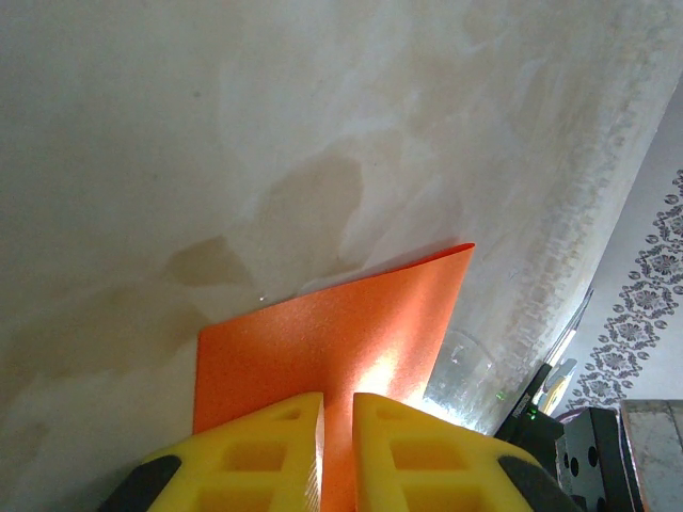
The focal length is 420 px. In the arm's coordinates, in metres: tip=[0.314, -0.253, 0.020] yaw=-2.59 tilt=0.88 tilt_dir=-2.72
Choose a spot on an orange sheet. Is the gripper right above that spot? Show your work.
Orange sheet: pixel (366, 335)
Spot straight below the gripper: (319, 399)
Gap right in the image ≈ 0.017 m
Gap up in the image ≈ 0.008 m
Image right, in the arm's axes = (cos(yaw), sin(yaw)) = (cos(-2.59), sin(-2.59)) = (-0.852, -0.524)
Image up, in the arm's axes = (-sin(yaw), cos(yaw)) = (0.524, -0.852)
Move = gap right * image right + gap up * image up = 0.017 * (-0.852, -0.524) + 0.008 * (0.524, -0.852) = (-0.010, -0.016) m
New position = tip + move = (0.314, -0.253) + (-0.010, -0.016) = (0.304, -0.269) m
Length of the move = sqrt((-0.010)^2 + (-0.016)^2) = 0.019 m
Lined up (within 0.02 m)? 0.019 < 0.02, so yes
